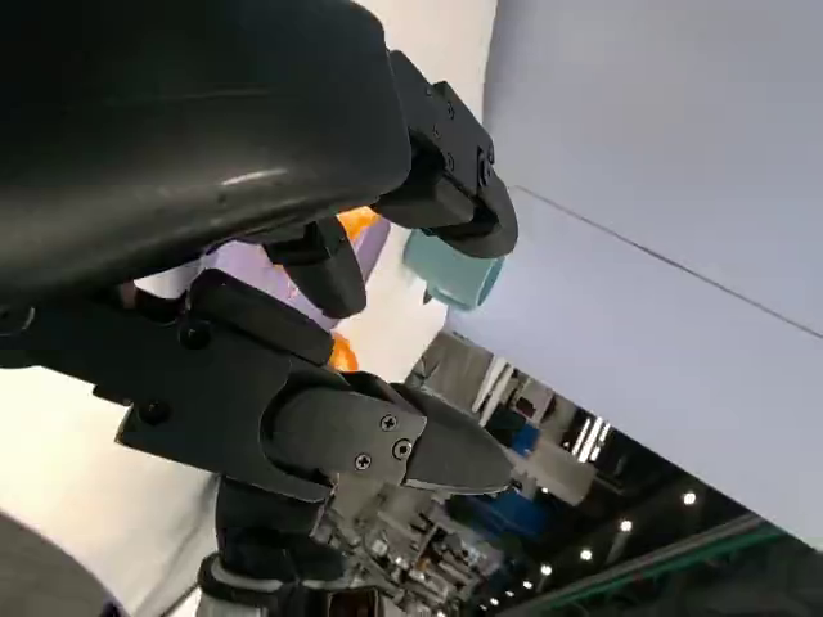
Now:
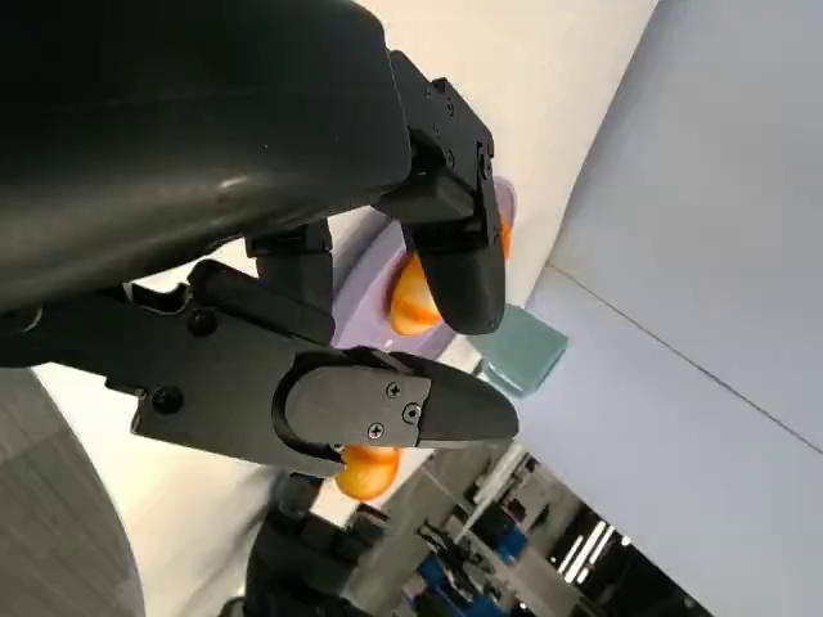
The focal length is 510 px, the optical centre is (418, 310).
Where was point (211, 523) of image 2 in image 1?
[158, 496]
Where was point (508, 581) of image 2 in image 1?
[527, 472]
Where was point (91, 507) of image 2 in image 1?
hidden
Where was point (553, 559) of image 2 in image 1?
[566, 444]
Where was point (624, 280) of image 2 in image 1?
[556, 171]
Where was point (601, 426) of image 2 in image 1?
[562, 321]
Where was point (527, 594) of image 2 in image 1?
[546, 479]
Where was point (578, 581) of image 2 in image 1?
[591, 459]
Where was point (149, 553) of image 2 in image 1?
[92, 538]
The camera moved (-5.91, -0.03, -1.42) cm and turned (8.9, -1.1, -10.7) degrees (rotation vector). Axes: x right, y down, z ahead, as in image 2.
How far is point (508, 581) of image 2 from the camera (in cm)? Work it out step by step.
Same point in image 1: (527, 472)
Lens distortion: small
With the camera's turn undone = (527, 472) rotated by (-8.9, 1.1, 10.7) degrees = (503, 585)
Shift in x = 503 − 508 = -5 px, too small to triangulate
Depth ≈ 474.4 cm
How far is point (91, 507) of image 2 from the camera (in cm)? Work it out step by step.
Same point in image 1: hidden, so can't triangulate
Depth ≈ 115.5 cm
